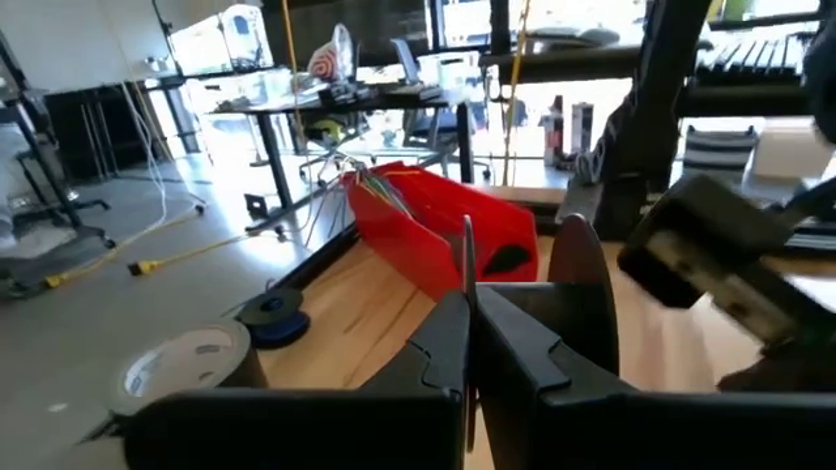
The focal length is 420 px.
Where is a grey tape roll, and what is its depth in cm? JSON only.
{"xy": [204, 358], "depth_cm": 35.8}
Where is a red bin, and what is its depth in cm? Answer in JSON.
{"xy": [416, 240], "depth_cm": 47.1}
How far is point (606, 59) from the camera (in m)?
0.914
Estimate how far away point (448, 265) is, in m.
0.423
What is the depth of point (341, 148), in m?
3.616
